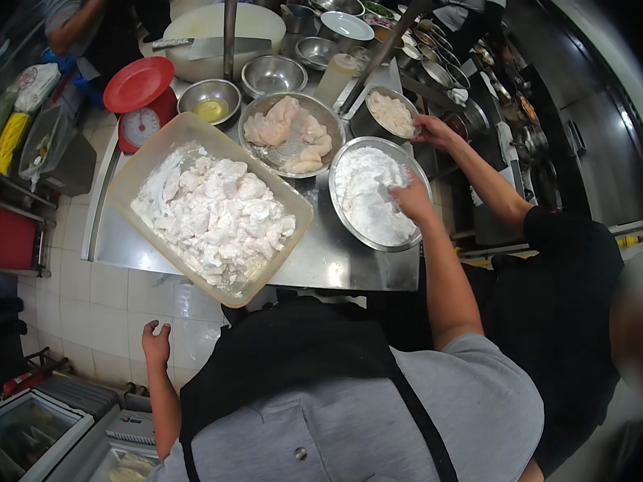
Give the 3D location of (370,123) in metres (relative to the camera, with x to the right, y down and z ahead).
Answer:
(0.126, -0.297, 0.567)

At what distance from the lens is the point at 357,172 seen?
553 mm

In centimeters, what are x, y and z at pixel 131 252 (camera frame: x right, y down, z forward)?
(-41.7, 2.1, 42.7)

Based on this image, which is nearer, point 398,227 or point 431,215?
point 431,215

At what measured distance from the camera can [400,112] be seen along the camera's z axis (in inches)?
23.03

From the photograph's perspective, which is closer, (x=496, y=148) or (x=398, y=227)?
(x=398, y=227)

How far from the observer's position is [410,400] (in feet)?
0.560

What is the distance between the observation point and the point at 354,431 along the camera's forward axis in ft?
0.520

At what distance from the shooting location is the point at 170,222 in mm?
438

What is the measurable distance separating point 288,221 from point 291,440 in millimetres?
424

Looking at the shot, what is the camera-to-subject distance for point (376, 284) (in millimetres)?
583

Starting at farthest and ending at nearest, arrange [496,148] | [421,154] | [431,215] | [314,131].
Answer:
[421,154] > [496,148] > [314,131] > [431,215]

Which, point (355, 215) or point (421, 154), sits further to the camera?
point (421, 154)

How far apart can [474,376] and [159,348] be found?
55.3 cm

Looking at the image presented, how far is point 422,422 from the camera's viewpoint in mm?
147

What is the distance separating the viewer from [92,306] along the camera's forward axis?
97.7 cm

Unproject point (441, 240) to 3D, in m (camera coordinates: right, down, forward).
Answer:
(0.209, -0.002, 0.396)

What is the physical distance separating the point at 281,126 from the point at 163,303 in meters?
1.141

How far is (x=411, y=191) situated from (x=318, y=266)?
25.6 centimetres

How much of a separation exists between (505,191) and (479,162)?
97 millimetres

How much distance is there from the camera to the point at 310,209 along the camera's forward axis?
45.1cm

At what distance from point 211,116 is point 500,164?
4.796 ft

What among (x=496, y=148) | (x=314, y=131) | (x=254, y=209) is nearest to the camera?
(x=254, y=209)
